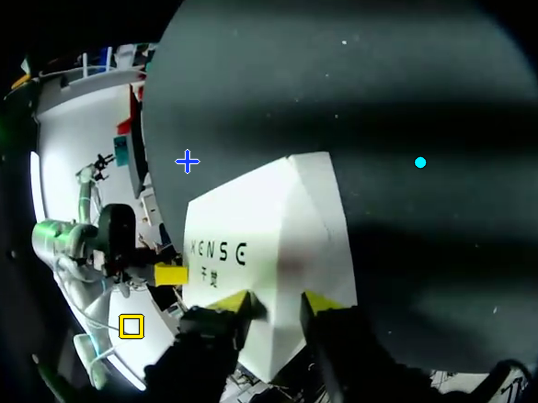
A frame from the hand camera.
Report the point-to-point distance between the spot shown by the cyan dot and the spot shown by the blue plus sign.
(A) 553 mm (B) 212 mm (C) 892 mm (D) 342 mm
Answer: D
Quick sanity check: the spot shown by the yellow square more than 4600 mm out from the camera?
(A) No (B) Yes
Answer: A
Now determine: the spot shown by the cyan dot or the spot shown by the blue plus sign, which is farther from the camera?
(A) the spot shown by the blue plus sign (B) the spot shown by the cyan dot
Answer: A
